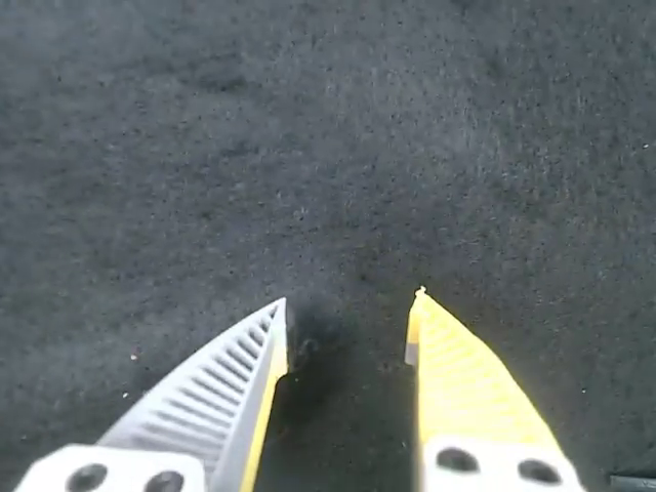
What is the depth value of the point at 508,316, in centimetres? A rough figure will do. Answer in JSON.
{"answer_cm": 16}
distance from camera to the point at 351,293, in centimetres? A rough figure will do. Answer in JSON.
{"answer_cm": 15}
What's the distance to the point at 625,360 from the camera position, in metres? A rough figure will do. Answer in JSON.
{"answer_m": 0.18}
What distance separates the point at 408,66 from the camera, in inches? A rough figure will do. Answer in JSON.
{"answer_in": 6}
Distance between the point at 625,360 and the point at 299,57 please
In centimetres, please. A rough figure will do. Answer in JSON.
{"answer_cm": 16}
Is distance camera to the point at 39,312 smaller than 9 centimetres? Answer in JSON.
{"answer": false}
